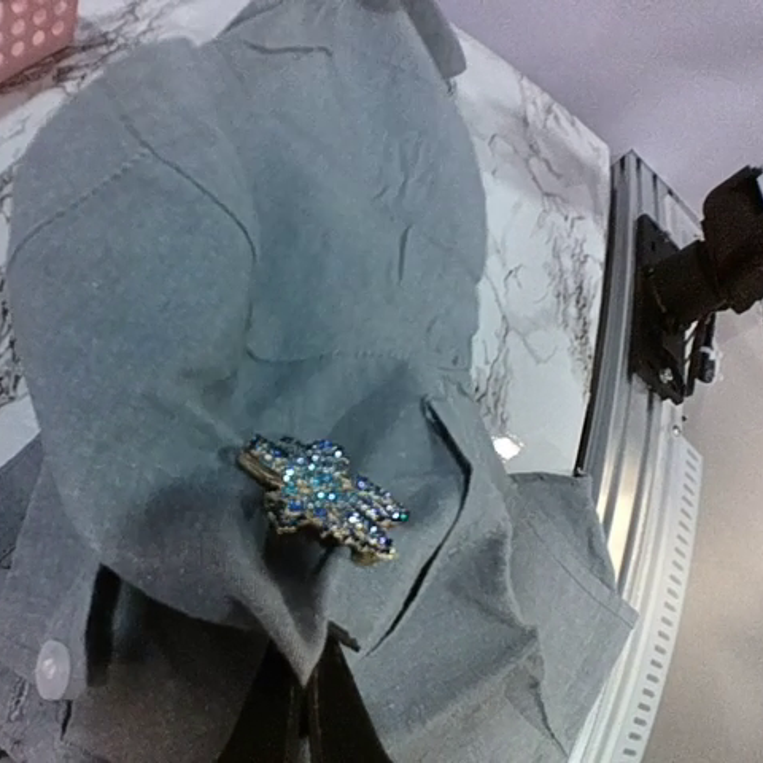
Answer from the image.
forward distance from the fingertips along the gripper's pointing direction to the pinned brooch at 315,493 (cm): 3
